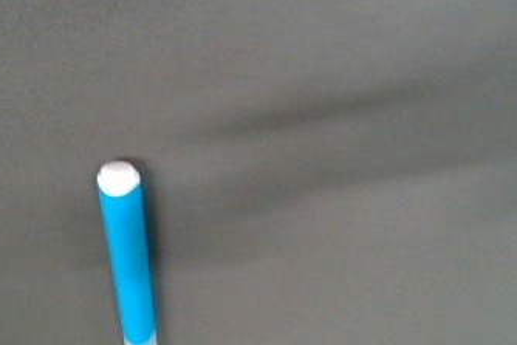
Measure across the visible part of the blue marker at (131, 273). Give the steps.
True size ≈ 1.7 cm
Edge pixels: (111, 277), (153, 270)
Apparent size = √((153 − 111)² + (277 − 270)²) = 43 px
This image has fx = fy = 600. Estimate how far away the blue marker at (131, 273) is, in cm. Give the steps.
Distance = focal length × true size / apparent size = 600 × 1.7 / 43 = 23.7 cm
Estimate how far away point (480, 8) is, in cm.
17.1
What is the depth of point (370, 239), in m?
0.235
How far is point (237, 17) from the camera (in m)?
0.177
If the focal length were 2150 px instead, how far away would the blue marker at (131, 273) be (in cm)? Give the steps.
Distance = focal length × true size / apparent size = 2150 × 1.7 / 43 = 85.0 cm
